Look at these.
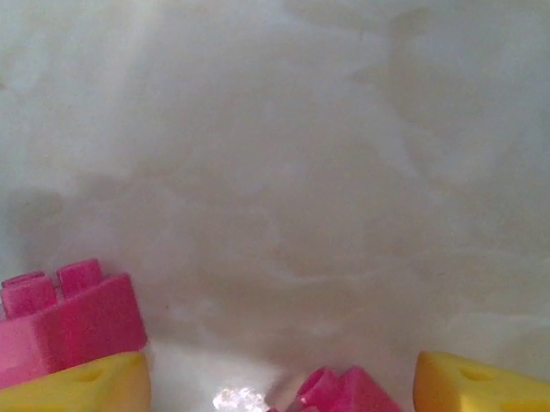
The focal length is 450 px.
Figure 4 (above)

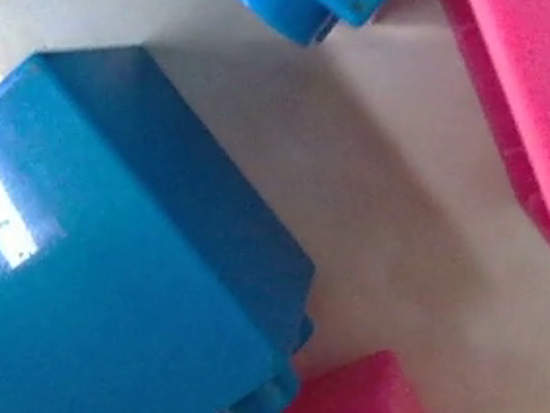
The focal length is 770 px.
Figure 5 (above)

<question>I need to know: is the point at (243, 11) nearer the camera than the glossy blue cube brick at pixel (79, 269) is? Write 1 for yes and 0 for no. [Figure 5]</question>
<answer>0</answer>
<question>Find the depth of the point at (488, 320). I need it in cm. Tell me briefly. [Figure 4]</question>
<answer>Roughly 9.4 centimetres.</answer>
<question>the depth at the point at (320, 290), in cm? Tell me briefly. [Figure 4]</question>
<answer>Looks like 10.2 centimetres.</answer>
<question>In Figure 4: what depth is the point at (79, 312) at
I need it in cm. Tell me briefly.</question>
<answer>Somewhere near 9.2 centimetres.</answer>
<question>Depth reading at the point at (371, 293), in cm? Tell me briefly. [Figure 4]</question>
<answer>Somewhere near 9.9 centimetres.</answer>
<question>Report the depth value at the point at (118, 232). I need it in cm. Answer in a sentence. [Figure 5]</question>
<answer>That's 7.3 centimetres.</answer>
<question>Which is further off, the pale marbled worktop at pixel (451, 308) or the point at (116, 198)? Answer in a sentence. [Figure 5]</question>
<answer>The pale marbled worktop at pixel (451, 308) is the more distant one.</answer>
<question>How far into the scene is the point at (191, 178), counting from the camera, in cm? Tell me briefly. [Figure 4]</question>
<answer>Maybe 10.6 centimetres.</answer>
